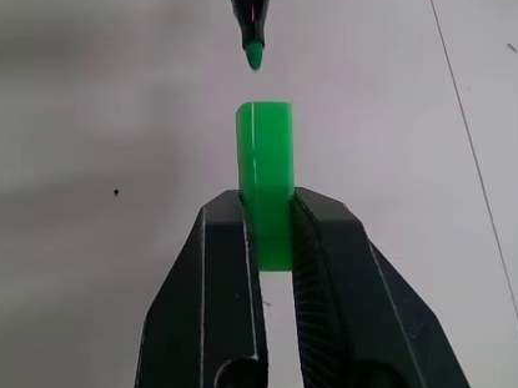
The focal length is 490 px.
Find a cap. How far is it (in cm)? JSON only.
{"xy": [266, 149], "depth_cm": 9.5}
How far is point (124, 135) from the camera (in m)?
0.161
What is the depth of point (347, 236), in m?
0.073
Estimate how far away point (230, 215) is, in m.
0.082
